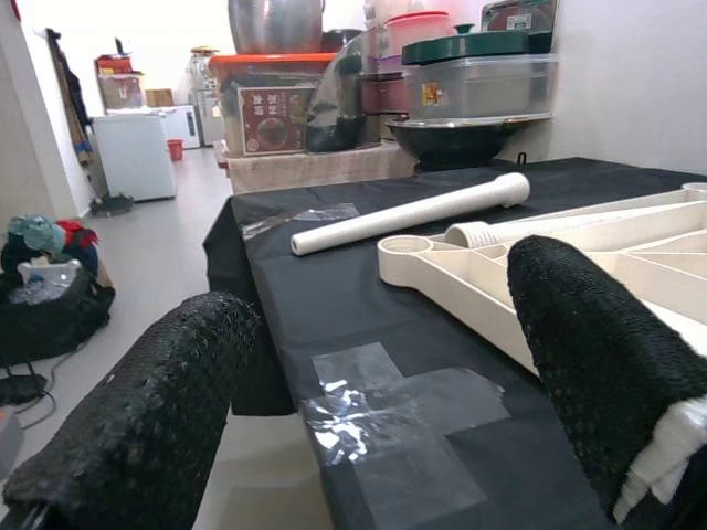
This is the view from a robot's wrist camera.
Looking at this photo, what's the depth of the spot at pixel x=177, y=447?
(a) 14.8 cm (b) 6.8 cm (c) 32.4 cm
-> b
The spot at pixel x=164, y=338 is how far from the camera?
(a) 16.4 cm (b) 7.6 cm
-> b
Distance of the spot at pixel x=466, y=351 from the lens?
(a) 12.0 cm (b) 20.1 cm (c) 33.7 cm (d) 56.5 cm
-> c
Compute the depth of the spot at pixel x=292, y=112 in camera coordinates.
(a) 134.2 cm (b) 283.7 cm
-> a
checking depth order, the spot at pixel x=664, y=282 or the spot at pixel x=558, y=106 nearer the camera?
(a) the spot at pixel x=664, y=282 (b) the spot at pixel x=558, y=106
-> a
